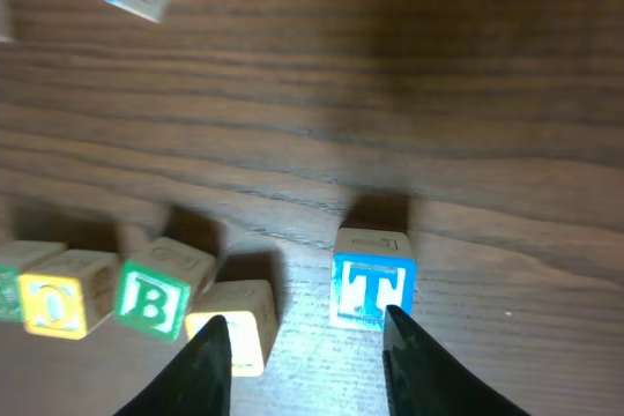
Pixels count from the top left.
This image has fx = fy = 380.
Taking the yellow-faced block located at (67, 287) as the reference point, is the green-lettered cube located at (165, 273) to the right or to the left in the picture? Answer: Right
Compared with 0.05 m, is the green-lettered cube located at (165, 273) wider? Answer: No
